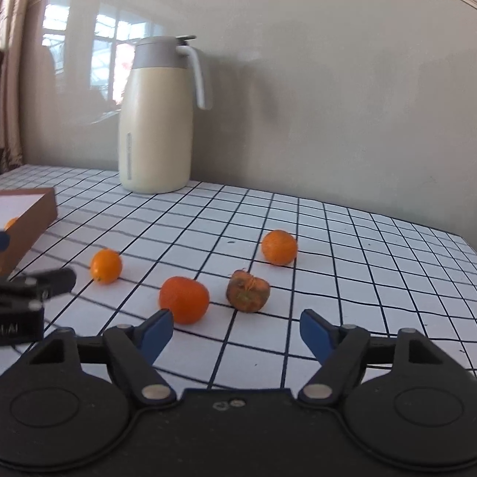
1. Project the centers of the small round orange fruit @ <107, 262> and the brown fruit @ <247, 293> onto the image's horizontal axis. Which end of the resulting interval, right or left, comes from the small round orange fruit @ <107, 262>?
Left
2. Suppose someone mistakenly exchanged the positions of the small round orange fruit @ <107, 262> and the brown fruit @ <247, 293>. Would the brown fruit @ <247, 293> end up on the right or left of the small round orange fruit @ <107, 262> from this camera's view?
Left
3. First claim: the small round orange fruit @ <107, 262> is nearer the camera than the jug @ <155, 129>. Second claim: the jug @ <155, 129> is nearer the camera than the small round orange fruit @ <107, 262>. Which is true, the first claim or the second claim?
The first claim
